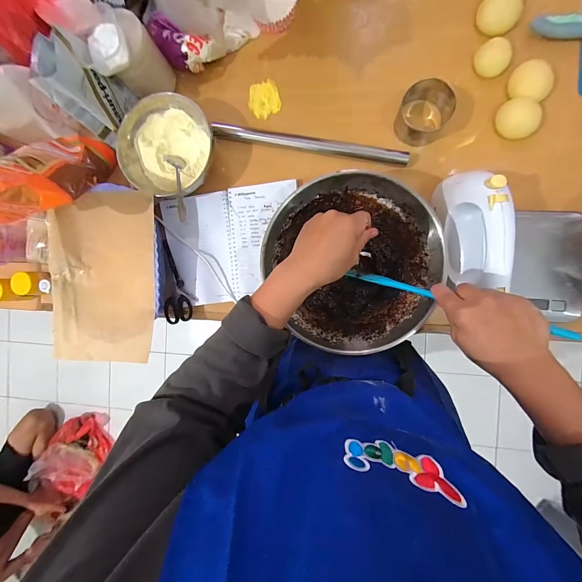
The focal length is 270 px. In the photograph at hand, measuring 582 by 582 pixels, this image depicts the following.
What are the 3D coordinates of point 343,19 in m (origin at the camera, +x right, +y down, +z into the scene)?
(0.092, -0.477, 0.481)

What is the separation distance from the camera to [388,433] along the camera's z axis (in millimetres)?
220

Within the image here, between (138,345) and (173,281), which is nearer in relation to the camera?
(138,345)

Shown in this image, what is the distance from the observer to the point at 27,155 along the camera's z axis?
1.367 ft

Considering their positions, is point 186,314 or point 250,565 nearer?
point 250,565

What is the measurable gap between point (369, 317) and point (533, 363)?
23.2 cm

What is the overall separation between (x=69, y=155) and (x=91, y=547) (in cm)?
54.9

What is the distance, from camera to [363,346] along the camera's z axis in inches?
16.48

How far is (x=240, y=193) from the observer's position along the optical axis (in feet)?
1.67

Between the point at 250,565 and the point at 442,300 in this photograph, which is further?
the point at 442,300

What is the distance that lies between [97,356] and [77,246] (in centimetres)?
20.0

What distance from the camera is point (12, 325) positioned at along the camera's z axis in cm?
147.8

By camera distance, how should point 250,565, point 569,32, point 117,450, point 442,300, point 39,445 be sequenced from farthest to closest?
point 39,445 → point 569,32 → point 442,300 → point 117,450 → point 250,565

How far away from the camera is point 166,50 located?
1.638 feet

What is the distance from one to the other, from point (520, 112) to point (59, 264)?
81.9cm

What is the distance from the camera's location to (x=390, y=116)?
0.51 metres

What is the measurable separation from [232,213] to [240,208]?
0.02 m

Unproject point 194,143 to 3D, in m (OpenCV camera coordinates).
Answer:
(-0.175, -0.266, 0.494)

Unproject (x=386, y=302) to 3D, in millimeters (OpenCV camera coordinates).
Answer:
(162, 19, 467)

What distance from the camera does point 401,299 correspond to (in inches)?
17.68

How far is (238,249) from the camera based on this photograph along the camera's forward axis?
20.32 inches

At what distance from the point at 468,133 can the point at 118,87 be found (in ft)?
2.02

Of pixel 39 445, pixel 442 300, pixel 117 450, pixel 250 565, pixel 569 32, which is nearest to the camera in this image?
pixel 250 565
